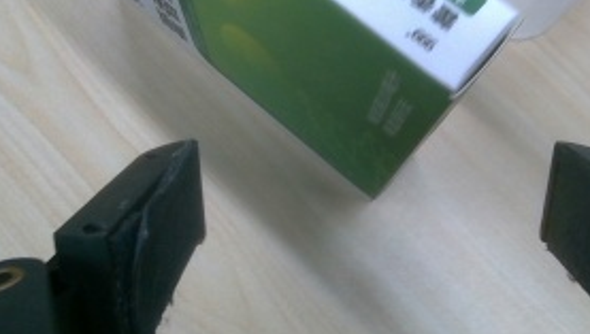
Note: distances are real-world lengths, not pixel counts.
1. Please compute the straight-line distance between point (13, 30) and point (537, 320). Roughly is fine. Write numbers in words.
Nine inches
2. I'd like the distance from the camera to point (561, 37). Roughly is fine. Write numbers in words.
Eight inches
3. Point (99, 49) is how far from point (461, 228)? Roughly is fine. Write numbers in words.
Six inches
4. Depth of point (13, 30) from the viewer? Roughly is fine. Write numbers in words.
Eight inches
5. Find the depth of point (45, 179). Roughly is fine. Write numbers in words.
Seven inches
